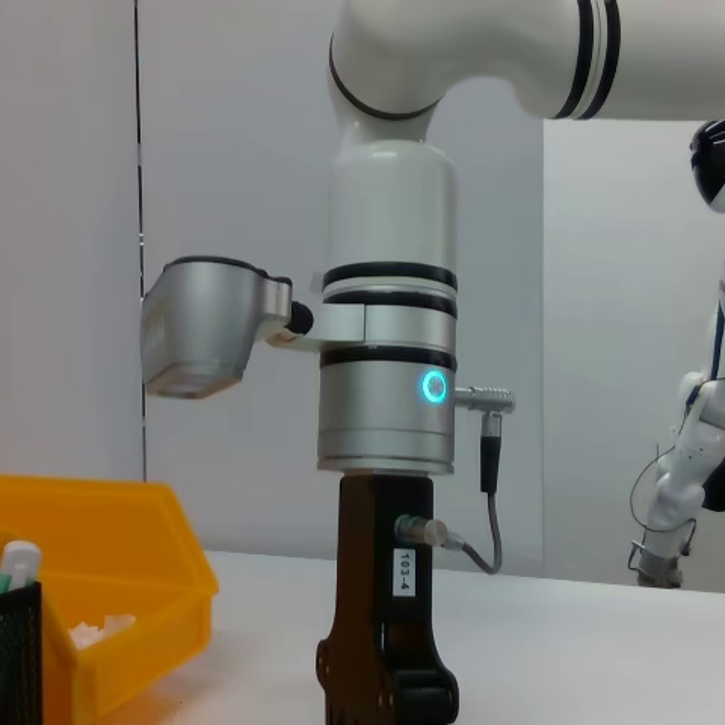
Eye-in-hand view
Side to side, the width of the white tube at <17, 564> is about 16 mm.
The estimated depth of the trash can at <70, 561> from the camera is 591 mm.
